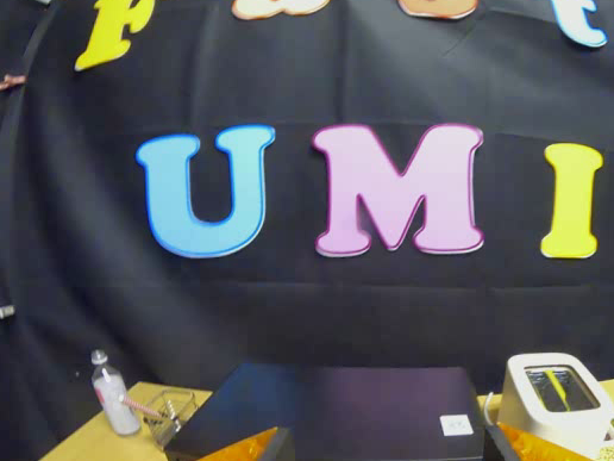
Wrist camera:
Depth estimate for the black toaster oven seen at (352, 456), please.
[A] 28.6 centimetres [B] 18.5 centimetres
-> [A] 28.6 centimetres
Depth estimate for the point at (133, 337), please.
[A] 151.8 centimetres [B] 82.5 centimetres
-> [B] 82.5 centimetres
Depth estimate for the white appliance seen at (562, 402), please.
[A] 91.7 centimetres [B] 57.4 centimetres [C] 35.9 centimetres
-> [C] 35.9 centimetres
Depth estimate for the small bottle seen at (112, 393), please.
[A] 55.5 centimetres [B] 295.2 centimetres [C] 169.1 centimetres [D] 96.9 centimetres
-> [A] 55.5 centimetres
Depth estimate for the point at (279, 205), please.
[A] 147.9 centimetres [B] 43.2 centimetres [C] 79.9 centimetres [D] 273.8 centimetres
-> [C] 79.9 centimetres
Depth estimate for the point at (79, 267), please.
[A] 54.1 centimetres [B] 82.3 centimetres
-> [B] 82.3 centimetres
